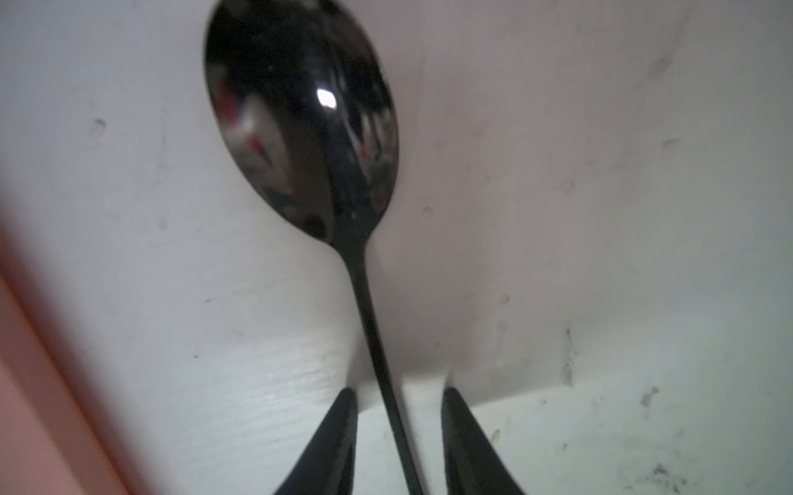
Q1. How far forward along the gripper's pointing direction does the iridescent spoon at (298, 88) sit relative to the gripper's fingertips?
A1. around 10 mm

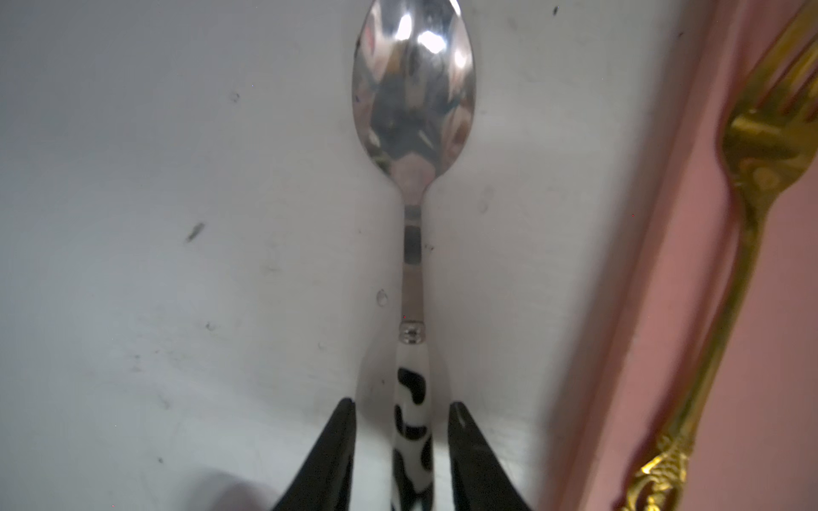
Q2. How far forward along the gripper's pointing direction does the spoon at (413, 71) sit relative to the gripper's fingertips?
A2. around 37 mm

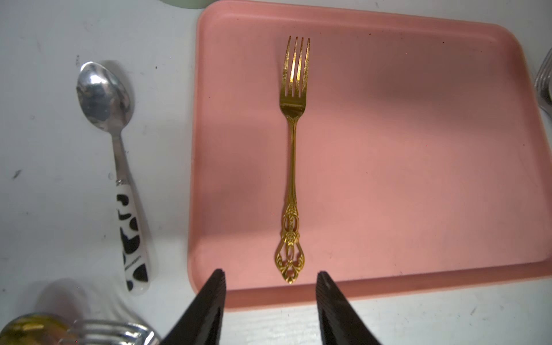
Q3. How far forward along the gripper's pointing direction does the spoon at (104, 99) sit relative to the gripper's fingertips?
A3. around 113 mm

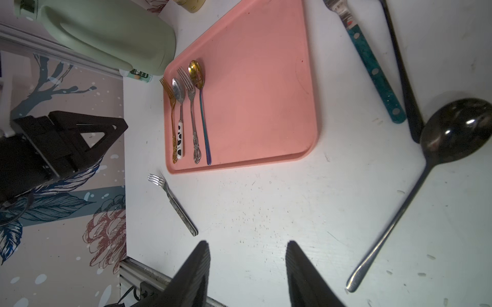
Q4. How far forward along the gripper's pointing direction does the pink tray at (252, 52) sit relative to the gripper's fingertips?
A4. around 277 mm

